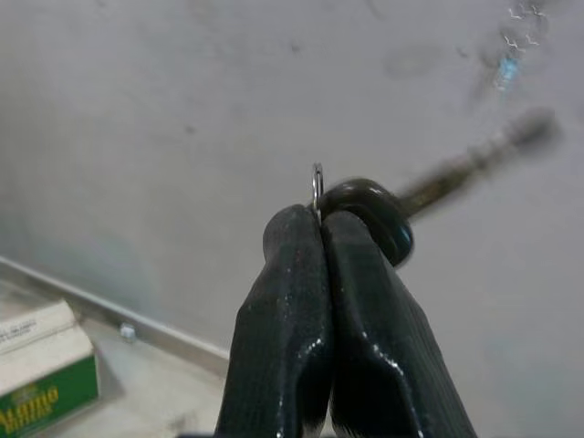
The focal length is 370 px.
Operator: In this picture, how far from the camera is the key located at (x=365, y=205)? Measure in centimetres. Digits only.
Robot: 10.2
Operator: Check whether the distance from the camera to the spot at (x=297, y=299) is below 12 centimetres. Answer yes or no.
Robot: yes
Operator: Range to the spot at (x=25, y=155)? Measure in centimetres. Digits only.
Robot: 91.2
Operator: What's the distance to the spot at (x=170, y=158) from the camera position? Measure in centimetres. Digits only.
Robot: 80.7
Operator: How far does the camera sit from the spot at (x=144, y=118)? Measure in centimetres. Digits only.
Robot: 80.0
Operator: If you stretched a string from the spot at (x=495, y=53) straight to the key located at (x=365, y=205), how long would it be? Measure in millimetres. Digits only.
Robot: 548
